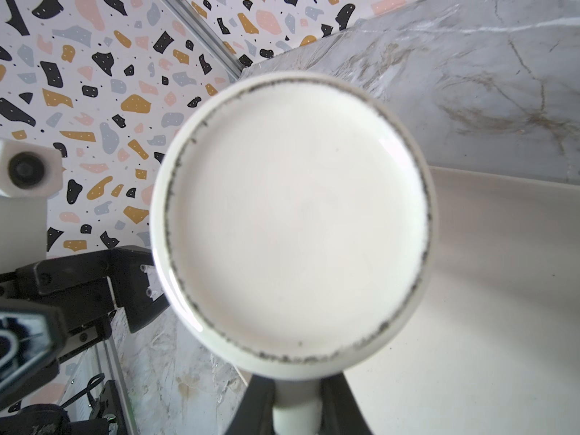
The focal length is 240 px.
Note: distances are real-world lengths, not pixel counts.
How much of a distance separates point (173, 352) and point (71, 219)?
0.410 metres

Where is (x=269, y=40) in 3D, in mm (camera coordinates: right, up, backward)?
(-48, 397, -588)

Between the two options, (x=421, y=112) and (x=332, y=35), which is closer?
(x=421, y=112)

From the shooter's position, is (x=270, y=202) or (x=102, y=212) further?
(x=102, y=212)

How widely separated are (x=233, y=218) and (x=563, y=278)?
0.216 metres

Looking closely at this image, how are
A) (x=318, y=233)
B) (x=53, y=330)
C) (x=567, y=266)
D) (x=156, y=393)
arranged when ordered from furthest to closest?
(x=156, y=393) → (x=567, y=266) → (x=53, y=330) → (x=318, y=233)

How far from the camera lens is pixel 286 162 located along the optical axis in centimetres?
6.5

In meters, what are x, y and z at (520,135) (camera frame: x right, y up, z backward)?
(0.197, 0.065, -0.201)

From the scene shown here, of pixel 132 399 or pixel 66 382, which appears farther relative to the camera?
pixel 66 382

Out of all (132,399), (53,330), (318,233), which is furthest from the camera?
(132,399)

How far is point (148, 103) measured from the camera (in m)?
0.618

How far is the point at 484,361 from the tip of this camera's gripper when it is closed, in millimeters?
152

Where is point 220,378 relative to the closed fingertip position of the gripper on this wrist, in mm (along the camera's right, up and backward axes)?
(-91, -140, -216)

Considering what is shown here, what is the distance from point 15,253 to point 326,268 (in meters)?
0.209

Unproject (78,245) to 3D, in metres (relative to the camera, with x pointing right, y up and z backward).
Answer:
(-0.495, -0.062, -0.589)

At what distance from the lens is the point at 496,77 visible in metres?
0.232

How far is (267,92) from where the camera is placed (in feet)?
0.208

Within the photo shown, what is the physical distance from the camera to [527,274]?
0.164 m

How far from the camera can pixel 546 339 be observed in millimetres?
148

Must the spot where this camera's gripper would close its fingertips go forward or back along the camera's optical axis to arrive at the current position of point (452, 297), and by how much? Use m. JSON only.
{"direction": "forward", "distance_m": 0.092}

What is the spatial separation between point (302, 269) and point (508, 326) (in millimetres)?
186

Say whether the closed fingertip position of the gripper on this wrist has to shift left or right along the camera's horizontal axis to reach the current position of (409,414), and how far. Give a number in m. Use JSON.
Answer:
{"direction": "right", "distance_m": 0.085}

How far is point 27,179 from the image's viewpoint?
0.157 meters

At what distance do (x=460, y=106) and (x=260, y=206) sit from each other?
0.910 feet

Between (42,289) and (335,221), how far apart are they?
19.4 cm

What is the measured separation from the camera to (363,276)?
61mm

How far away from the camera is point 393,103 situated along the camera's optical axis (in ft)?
0.987
